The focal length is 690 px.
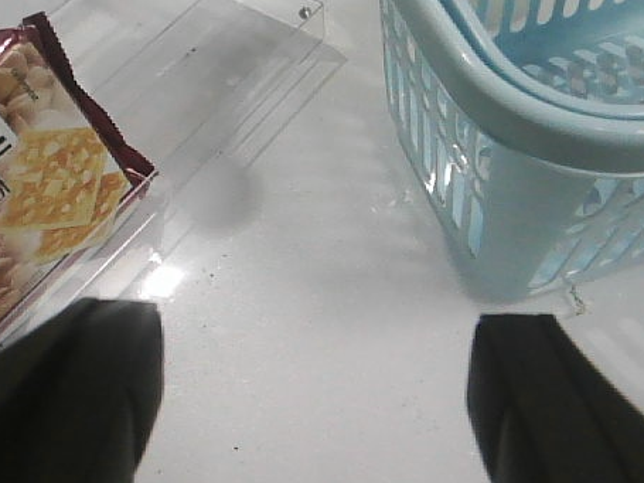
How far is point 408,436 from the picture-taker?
0.353 m

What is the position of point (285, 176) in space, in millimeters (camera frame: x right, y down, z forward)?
(-23, -41, 438)

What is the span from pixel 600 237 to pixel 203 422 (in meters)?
0.215

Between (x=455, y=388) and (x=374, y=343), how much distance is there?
1.87 inches

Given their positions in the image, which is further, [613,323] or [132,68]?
[132,68]

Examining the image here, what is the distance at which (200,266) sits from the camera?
407mm

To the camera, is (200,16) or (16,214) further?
(200,16)

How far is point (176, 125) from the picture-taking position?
0.463m

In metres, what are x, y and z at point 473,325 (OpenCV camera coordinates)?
(0.082, 0.045, 0.380)

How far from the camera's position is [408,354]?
37.4 centimetres

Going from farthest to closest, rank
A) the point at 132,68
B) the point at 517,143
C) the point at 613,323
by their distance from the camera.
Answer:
the point at 132,68 → the point at 613,323 → the point at 517,143

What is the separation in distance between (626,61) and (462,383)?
255 millimetres

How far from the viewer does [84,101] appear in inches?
14.49

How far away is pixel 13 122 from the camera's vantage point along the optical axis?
0.334 meters

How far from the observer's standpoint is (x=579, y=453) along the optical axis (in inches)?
3.15

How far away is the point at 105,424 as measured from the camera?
0.085m

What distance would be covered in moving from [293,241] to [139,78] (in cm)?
17.7

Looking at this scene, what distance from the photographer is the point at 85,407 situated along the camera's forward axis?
0.088 meters

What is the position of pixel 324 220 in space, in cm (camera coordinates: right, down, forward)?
(0.2, -1.3, 42.0)

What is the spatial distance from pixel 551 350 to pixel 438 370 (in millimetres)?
277

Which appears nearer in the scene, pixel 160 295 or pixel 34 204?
pixel 34 204

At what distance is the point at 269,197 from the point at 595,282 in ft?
0.641

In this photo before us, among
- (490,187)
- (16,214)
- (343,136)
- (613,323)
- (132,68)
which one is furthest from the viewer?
(132,68)
